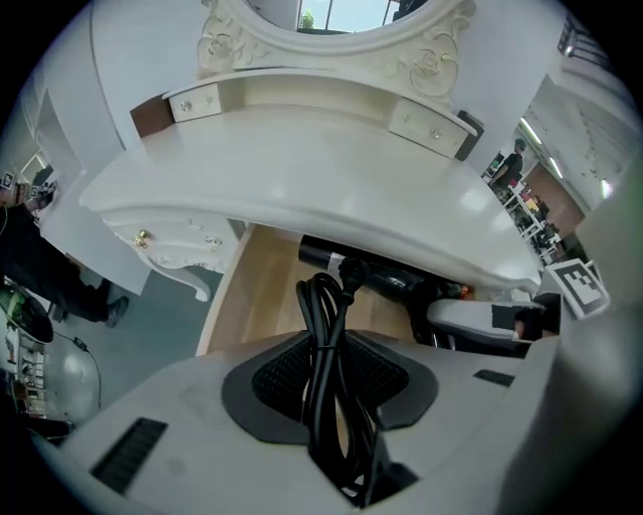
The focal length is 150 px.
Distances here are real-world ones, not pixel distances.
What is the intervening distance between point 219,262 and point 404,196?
0.926 feet

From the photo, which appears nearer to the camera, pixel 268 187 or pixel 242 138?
pixel 268 187

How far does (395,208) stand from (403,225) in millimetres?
19

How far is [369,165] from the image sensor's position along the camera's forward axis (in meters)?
0.15

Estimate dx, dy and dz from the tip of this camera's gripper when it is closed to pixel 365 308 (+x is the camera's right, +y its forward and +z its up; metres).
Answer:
(0.050, 0.096, -0.019)

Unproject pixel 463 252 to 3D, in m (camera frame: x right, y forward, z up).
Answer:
(0.126, 0.109, 0.004)

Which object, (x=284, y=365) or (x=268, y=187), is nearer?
(x=284, y=365)

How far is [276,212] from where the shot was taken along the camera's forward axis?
10.4 centimetres

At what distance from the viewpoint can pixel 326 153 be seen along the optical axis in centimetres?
15.3

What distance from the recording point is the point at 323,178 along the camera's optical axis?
0.13 m

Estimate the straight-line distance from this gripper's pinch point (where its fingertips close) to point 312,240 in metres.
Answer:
0.09

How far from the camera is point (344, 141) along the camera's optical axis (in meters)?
0.18

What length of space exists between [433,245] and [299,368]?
13.3 centimetres

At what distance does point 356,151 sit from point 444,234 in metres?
0.14

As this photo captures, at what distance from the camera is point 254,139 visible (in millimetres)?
159

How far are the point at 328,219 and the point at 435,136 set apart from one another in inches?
12.91

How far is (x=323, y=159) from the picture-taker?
145 millimetres

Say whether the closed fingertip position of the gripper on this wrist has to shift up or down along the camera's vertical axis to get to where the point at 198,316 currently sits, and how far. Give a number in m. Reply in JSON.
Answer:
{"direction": "down", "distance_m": 0.252}

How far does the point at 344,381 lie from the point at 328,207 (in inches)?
4.84

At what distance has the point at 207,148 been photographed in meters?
0.14

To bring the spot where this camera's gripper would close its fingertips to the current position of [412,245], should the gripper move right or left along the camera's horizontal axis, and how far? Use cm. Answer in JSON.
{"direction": "right", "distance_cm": 5.8}

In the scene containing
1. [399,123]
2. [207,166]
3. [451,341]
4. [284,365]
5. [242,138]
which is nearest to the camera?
[284,365]

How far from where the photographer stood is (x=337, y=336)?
0.10 meters

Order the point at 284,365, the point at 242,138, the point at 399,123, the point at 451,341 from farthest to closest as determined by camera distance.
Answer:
1. the point at 399,123
2. the point at 242,138
3. the point at 451,341
4. the point at 284,365

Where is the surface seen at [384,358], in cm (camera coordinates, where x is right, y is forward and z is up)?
(2.9, 6.2, -4.9)

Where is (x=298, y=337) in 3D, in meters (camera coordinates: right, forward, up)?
(-0.016, 0.089, -0.051)

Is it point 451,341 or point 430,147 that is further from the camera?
point 430,147
